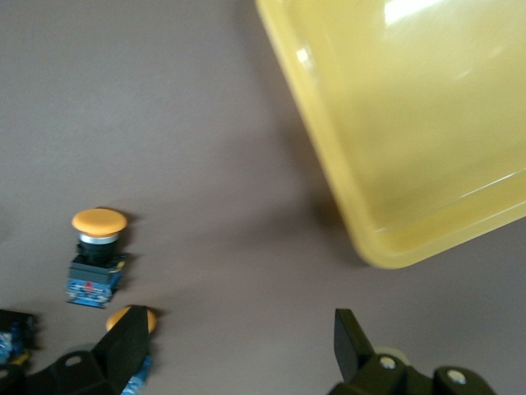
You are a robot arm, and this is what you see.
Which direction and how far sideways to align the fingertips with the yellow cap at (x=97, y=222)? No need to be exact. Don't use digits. One hundred twenty millimetres to the left.
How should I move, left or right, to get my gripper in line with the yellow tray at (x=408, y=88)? Right.
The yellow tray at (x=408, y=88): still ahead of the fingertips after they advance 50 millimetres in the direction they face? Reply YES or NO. YES.
